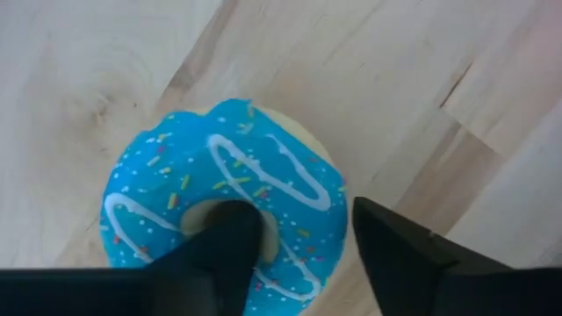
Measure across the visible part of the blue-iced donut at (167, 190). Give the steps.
Actual size ≈ 7.4 cm
Opposite edges: (118, 160), (343, 243)
Apparent size = sqrt((343 - 118)^2 + (243 - 160)^2) = 240 px
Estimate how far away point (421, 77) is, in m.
0.11
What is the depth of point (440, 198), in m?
0.12
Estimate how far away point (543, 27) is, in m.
0.11
